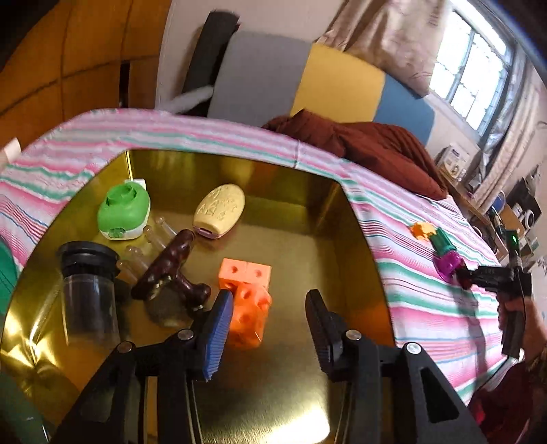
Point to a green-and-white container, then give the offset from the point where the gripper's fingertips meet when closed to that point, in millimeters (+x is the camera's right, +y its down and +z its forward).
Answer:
[123,213], offset (-128, -56, 22)

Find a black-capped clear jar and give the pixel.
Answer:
(89, 290)

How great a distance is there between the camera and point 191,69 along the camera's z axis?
0.769m

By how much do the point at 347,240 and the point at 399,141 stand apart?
1.931 feet

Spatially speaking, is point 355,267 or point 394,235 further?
point 394,235

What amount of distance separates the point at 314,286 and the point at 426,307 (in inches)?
6.64

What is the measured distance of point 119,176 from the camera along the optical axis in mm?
204

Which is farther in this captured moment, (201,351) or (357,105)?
(357,105)

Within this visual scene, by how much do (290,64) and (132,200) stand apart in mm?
938

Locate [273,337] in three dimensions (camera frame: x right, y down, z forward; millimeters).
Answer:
(4, 79, 155)

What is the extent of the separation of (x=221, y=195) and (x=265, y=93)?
0.840m

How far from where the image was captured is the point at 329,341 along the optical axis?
7.2 cm

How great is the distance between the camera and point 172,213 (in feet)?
0.706

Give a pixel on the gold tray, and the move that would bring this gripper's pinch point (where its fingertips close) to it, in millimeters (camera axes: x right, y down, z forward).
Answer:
(308, 239), offset (44, -33, 104)

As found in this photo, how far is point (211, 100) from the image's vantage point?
2.675 ft

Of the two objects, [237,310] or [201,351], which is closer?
[201,351]

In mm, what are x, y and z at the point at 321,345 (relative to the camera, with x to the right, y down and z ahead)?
(22, 45, 78)

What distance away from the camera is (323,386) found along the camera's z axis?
0.435ft

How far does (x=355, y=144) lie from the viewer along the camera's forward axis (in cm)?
44.5

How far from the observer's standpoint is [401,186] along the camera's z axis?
18.21 inches
